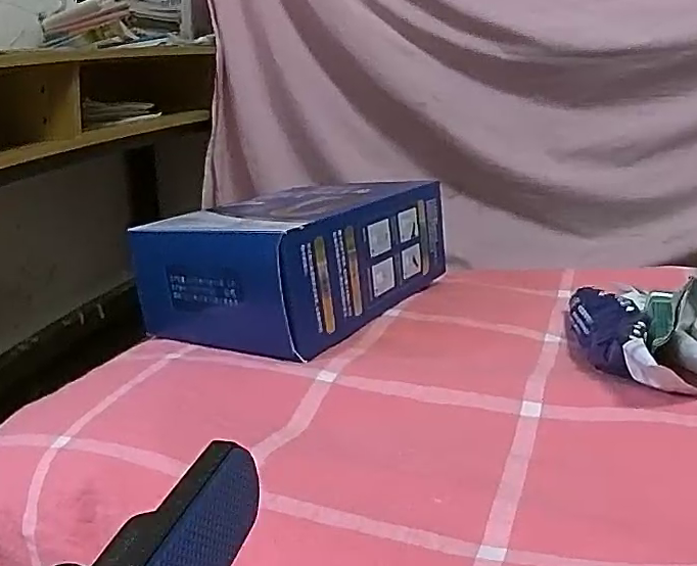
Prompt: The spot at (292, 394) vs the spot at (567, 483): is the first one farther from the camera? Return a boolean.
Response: True

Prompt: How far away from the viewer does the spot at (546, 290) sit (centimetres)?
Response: 45.7 centimeters

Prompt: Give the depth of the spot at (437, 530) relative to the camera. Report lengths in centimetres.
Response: 21.6 centimeters

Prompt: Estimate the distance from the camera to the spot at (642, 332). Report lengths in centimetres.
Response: 29.4 centimeters

